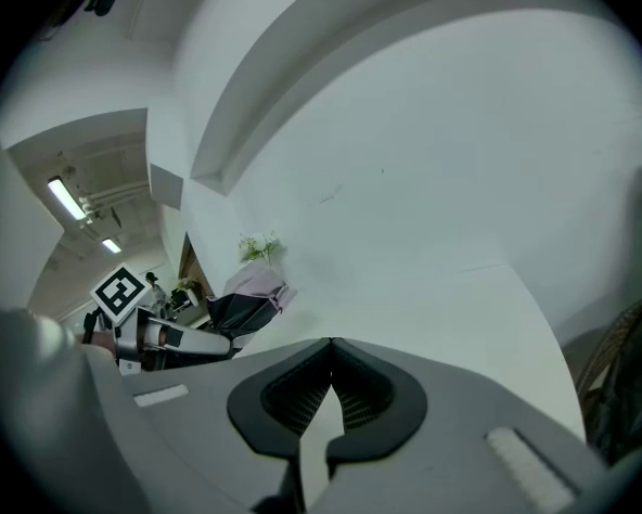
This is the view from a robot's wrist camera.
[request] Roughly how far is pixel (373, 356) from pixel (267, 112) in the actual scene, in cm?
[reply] 70.9 cm
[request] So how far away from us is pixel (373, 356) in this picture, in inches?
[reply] 2.8 in
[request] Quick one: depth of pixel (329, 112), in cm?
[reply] 34.7 cm
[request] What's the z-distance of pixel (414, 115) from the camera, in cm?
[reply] 24.6 cm
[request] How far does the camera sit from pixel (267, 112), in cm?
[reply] 45.2 cm
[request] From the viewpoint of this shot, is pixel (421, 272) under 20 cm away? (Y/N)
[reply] N
